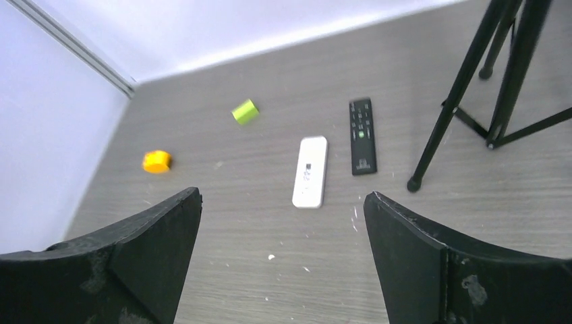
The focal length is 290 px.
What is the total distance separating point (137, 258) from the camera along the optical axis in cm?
8.6

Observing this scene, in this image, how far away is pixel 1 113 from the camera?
68.4cm

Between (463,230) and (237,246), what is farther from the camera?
(237,246)

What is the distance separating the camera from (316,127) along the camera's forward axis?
1.856 ft

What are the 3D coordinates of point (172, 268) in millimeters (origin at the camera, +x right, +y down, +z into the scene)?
(-45, 41, 112)

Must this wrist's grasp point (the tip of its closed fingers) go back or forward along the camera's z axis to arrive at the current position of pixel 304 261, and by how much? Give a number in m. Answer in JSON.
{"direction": "forward", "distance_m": 0.299}

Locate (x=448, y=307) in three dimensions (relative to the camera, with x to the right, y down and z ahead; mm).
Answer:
(40, 36, 73)

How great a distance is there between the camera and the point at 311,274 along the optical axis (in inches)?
17.17

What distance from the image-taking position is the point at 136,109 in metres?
0.871

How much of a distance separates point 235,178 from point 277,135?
0.121m

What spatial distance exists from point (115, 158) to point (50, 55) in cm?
33.3

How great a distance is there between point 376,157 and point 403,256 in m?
0.401

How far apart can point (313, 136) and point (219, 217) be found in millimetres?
237

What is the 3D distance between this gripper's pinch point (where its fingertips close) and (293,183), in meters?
0.376

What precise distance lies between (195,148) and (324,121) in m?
0.313

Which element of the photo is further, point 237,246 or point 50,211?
point 50,211

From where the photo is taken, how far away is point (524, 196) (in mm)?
374

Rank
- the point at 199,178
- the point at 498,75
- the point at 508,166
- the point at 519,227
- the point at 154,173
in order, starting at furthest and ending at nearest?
1. the point at 154,173
2. the point at 199,178
3. the point at 498,75
4. the point at 508,166
5. the point at 519,227

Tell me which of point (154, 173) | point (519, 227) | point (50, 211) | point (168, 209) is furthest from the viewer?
point (50, 211)

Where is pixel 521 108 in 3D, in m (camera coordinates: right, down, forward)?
(0.347, -0.081, 0.427)

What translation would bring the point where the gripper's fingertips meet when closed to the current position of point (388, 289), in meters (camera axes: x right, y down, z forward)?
(0.043, 0.033, -0.036)

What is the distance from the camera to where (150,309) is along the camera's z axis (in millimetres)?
94

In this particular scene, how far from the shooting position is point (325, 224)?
0.464m

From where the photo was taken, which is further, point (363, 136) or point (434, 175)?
point (363, 136)

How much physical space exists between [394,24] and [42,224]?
0.974 metres

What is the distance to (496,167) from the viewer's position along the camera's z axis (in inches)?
15.88

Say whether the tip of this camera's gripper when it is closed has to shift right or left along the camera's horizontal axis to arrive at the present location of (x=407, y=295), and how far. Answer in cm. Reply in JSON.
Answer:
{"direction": "right", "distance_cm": 4.3}
